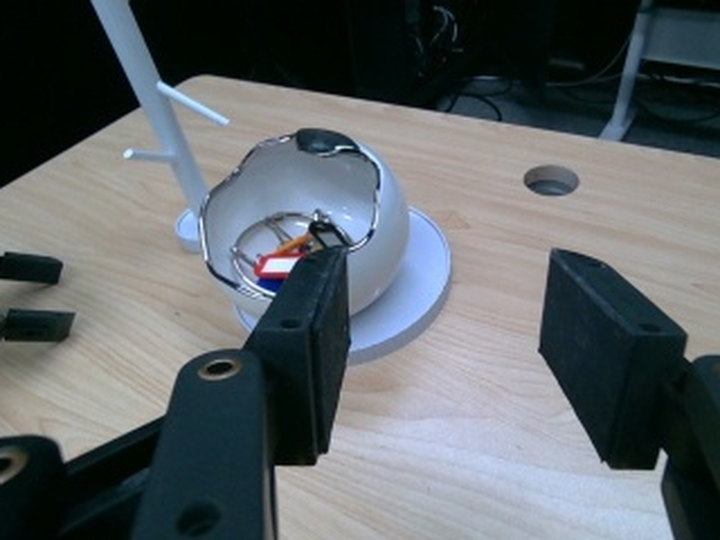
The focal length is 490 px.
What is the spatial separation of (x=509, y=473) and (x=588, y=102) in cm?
183.7

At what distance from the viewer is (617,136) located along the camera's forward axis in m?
1.533

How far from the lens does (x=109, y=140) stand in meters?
0.619

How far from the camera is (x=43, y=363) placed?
14.86 inches

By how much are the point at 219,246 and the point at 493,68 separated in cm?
196.4

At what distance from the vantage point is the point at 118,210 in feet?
1.662

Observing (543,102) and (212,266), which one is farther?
(543,102)

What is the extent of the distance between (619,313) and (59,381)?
0.389 metres

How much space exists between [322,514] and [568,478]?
0.437 ft

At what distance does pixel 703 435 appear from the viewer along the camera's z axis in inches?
2.31

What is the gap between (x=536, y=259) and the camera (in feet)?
1.202

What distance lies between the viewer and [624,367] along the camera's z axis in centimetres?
7.1

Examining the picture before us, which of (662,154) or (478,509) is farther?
(662,154)

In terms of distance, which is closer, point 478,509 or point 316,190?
point 478,509

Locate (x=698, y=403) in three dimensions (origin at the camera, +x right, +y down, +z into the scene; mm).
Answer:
(46, 18, 61)

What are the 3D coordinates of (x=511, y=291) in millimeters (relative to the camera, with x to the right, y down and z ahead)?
(112, 16, 349)

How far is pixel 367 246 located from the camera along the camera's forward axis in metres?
0.278

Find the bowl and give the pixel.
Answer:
(302,226)
